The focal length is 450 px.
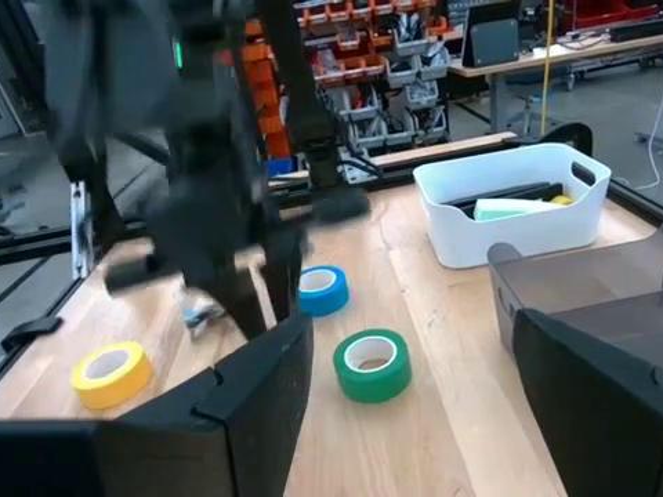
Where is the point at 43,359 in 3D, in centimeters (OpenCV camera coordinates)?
(-30.3, 11.8, 49.4)

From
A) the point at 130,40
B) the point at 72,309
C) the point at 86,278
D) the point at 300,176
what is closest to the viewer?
the point at 130,40

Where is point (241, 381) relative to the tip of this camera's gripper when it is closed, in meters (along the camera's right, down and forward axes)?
(-0.034, 0.001, -0.037)

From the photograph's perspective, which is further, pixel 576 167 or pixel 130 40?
pixel 576 167

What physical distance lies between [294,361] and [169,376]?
0.381 m

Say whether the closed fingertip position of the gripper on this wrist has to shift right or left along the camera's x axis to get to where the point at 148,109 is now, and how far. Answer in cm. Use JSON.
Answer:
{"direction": "left", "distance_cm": 10.8}

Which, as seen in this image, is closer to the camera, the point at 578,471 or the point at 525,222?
the point at 578,471

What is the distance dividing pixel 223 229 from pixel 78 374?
0.260 metres

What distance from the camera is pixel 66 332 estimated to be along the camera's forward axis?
1.760 ft

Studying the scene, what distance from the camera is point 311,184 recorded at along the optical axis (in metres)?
0.746

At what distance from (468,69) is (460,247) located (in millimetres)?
1932

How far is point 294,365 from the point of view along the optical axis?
87mm

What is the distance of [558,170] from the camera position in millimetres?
548

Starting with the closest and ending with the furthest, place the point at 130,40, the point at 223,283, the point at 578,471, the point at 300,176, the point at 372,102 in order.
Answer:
the point at 578,471 → the point at 130,40 → the point at 223,283 → the point at 300,176 → the point at 372,102

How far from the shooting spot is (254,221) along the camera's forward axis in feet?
0.921

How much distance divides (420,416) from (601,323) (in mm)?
180

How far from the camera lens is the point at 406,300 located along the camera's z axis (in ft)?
1.490

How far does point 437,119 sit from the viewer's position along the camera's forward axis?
7.470 feet

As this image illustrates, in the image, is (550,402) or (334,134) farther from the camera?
(334,134)

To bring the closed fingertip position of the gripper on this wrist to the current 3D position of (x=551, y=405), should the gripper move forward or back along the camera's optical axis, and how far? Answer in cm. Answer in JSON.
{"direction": "back", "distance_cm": 2.4}

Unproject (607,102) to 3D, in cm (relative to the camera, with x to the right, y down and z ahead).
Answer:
(249.2, -132.1, 383.1)

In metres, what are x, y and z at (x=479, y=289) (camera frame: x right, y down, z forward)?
(0.152, 0.041, 0.445)

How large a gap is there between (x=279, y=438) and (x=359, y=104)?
234.4cm

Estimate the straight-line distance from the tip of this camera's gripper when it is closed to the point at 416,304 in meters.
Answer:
0.344

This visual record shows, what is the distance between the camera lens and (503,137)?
812 mm

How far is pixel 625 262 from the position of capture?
0.366 meters

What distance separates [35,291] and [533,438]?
2979mm
